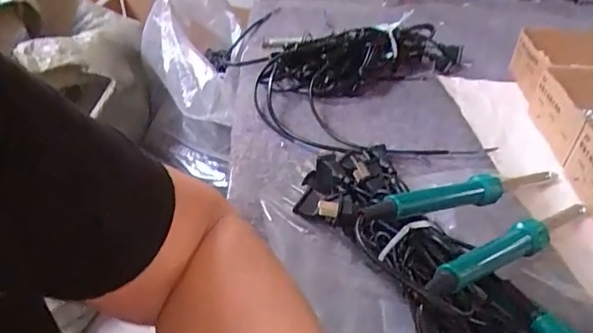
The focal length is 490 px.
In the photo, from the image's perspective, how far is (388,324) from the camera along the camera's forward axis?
0.34 m

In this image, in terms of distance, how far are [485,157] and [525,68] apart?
179 millimetres

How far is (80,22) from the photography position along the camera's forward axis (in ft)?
3.07

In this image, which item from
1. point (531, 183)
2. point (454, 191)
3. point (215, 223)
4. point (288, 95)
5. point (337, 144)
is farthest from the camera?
point (288, 95)

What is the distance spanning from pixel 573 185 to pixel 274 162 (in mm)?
278

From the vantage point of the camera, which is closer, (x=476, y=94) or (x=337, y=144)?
(x=337, y=144)

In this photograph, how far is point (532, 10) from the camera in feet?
2.60

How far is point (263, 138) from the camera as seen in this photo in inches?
19.97

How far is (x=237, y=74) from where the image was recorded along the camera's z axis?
622 millimetres

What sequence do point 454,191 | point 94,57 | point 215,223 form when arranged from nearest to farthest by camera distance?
point 215,223 → point 454,191 → point 94,57

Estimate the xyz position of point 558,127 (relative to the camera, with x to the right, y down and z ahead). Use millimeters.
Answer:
(259, -38, 488)

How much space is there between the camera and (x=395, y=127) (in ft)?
1.77

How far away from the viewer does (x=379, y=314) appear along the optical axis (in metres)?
0.34

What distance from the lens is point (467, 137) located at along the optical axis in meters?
0.49

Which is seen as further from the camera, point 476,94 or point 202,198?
point 476,94

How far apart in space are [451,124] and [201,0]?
0.57m

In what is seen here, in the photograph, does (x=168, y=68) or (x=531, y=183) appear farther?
(x=168, y=68)

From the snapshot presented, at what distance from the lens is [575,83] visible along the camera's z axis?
1.787ft

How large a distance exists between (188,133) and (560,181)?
49.1 centimetres

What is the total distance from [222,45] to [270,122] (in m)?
0.36

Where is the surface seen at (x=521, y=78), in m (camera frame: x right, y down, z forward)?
(0.277, -0.109, 0.608)

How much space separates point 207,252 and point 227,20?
1.994ft

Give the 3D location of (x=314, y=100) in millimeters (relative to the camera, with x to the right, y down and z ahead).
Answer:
(20, -76, 566)
